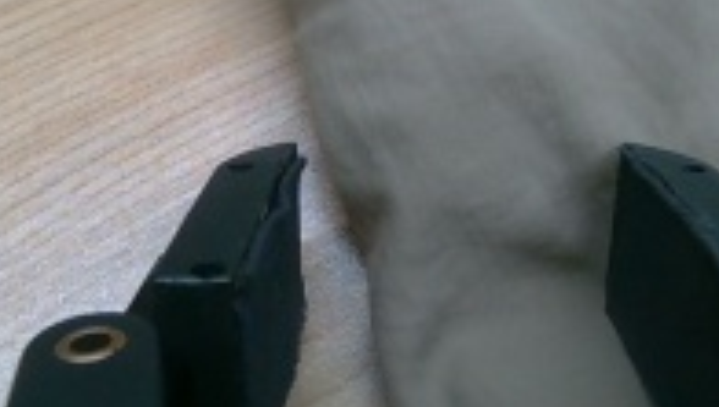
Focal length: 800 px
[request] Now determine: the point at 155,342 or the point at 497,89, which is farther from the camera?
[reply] The point at 497,89 is further.
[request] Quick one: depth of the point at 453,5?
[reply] 0.109 m or so.
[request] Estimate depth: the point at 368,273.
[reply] Roughly 0.095 m.
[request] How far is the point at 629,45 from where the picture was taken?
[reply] About 0.111 m from the camera.
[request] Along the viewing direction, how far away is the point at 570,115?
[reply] The camera is 0.101 m from the point at 570,115.
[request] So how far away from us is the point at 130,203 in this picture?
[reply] Somewhere near 0.118 m.
